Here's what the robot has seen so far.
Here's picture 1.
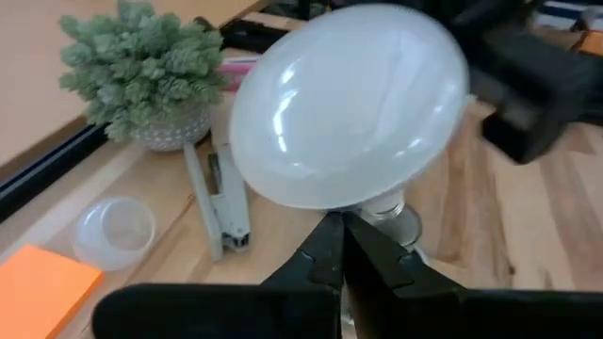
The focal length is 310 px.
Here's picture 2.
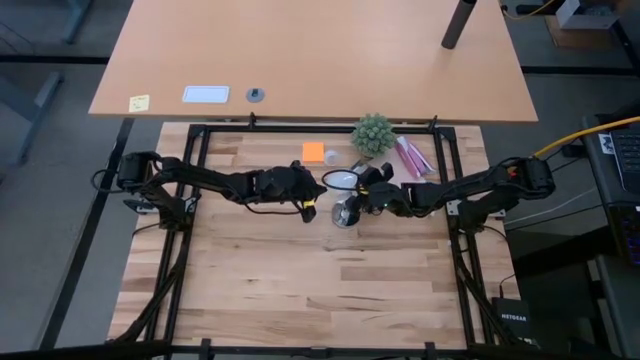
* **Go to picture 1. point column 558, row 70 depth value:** 4 inches.
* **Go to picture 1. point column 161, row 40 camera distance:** 10 inches.
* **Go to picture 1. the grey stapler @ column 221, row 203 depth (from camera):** 10 inches.
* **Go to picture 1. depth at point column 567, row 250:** 11 inches.
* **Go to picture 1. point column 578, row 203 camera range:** 13 inches.
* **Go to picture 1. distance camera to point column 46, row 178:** 12 inches.
